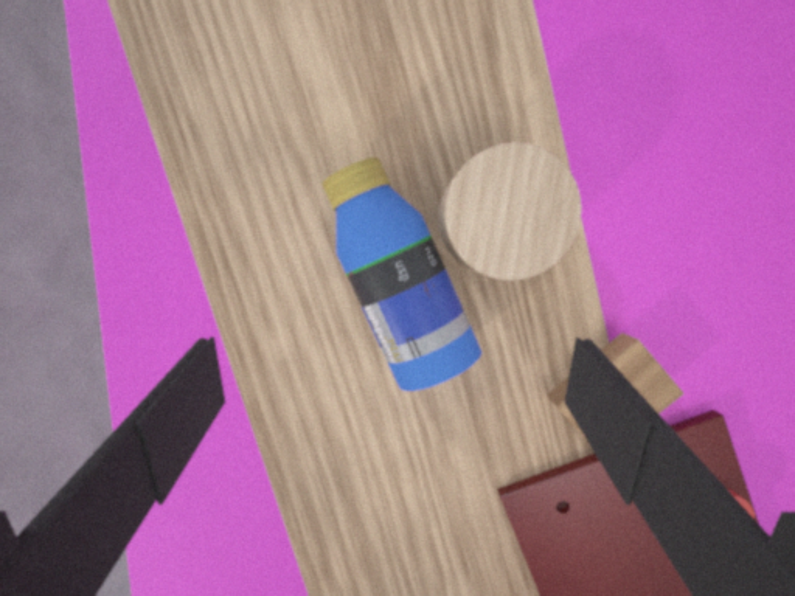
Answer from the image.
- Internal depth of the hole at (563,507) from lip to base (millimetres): 5
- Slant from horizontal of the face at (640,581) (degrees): 0
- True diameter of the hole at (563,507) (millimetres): 8
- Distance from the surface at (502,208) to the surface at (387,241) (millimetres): 52
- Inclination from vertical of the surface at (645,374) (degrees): 90
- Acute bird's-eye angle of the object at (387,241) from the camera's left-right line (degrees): 66
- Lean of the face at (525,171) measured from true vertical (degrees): 90
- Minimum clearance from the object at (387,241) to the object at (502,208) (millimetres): 6
